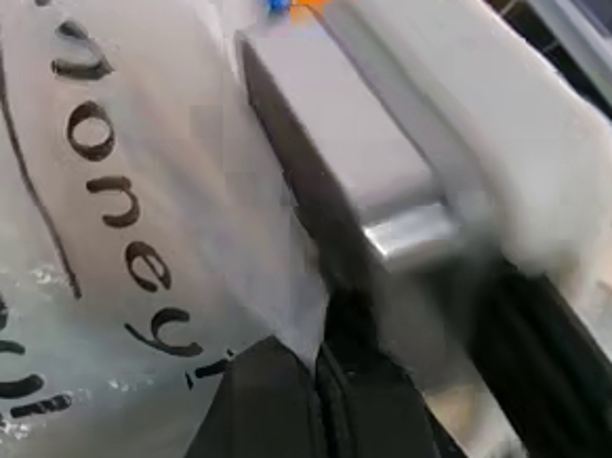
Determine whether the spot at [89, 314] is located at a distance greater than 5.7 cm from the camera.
Yes.
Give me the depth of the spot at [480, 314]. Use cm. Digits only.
9.3
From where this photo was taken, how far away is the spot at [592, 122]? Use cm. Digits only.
9.7
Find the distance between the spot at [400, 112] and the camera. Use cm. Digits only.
9.8
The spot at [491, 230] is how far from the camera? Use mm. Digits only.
90
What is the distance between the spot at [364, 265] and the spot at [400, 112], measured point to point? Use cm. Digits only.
1.9
